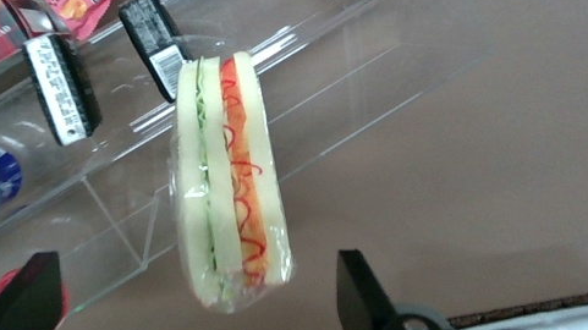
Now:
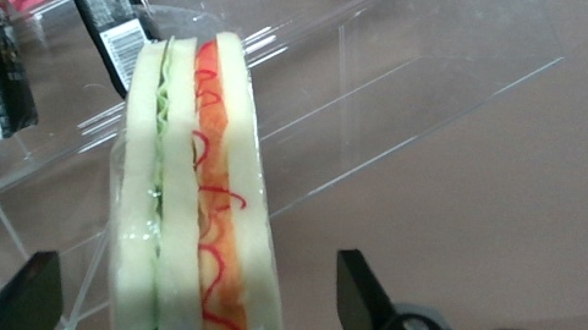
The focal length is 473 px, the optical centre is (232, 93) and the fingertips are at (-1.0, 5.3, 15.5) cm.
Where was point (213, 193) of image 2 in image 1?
[240, 165]
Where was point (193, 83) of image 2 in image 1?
[220, 91]
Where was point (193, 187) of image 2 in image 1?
[227, 162]
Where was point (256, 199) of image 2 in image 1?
[268, 168]
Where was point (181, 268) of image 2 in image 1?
[224, 212]
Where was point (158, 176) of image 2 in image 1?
[203, 156]
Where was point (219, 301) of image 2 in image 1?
[249, 230]
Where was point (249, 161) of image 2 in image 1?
[263, 143]
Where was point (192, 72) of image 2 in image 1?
[218, 83]
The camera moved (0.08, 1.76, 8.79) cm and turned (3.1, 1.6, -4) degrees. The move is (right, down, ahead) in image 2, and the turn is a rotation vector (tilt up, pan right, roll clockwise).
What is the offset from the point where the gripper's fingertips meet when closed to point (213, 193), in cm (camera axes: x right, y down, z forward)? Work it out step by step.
In image 1: (240, 165)
Lens distortion: small
With the camera's turn undone = (240, 165) rotated by (-3.1, -1.6, 4) degrees = (221, 191)
Parallax in x = 221 − 213 = 8 px, too small to triangulate
Depth by eye ≈ 16.4 cm
Right of the camera = (x − centre x) × depth ÷ focal length = (213 − 232) × 16.4 ÷ 473 = -0.7 cm
Down from the camera = (y − centre y) × depth ÷ focal length = (193 − 93) × 16.4 ÷ 473 = 3.5 cm
From the fingertips = (right, down, depth) − fingertips = (-0.7, 3.5, 16.4) − (-1.0, 5.3, 15.5) = (0.3, -1.8, 0.9) cm
If I closed now, would that point be between the fingertips? maybe
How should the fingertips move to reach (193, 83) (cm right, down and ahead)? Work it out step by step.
In image 1: (220, 91)
Lens distortion: small
With the camera's turn undone = (220, 91) rotated by (-3.1, -1.6, 4) degrees = (206, 115)
Parallax in y = 115 − 83 = 32 px
Pixels from centre = 115 − 93 = 22 px
Depth = (focal length × move down − pixels from centre × move ahead) ÷ parallax = (473 × 1.76 − 22 × 8.79) ÷ 32 = (832.48 − 193.38) ÷ 32 = 639.1 ÷ 32 = 20.0 cm
Right of the camera = (x − centre x) × depth ÷ focal length = (193 − 232) × 20.0 ÷ 473 = -1.6 cm
Down from the camera = (y − centre y) × depth ÷ focal length = (83 − 93) × 20.0 ÷ 473 = -0.4 cm
From the fingertips = (right, down, depth) − fingertips = (-1.6, -0.4, 20.0) − (-1.0, 5.3, 15.5) = (-0.6, -5.7, 4.5) cm
If I closed now, would that point be between the fingertips? no
